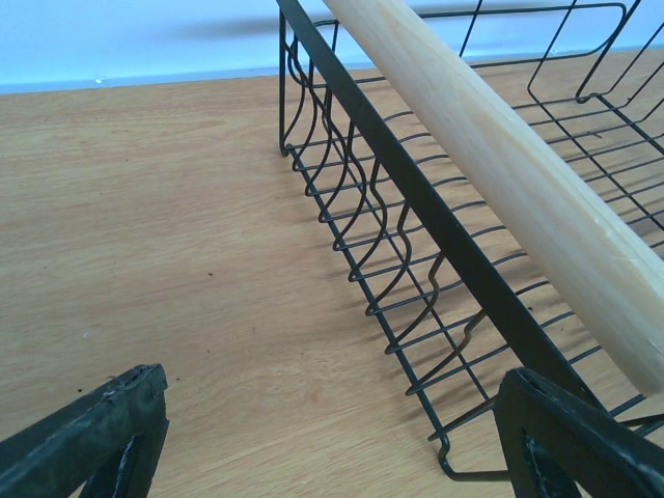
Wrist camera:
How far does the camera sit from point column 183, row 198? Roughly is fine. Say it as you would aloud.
Three hundred sixteen millimetres.

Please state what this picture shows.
The picture shows a black wire rack and a pale wooden rod above a wood-grain surface, with two dark gripper fingers at the lower edge.

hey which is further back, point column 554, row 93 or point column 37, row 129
Point column 554, row 93.

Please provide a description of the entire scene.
A black wire rack stands on the right side of a light brown wood-grain surface, and a pale, smooth wooden rod extends diagonally along it. The left side of the surface is largely clear apart from a few small specks, and a pale bluish-white area is visible beyond its far edge. Two dark gripper fingers enter the view from the bottom corners.

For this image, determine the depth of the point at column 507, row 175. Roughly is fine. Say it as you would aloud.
One hundred eight millimetres.

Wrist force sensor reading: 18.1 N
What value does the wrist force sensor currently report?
The wrist force sensor reports 18.1 N.

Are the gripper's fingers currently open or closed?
The gripper's fingers are open, with a wide gap between them.

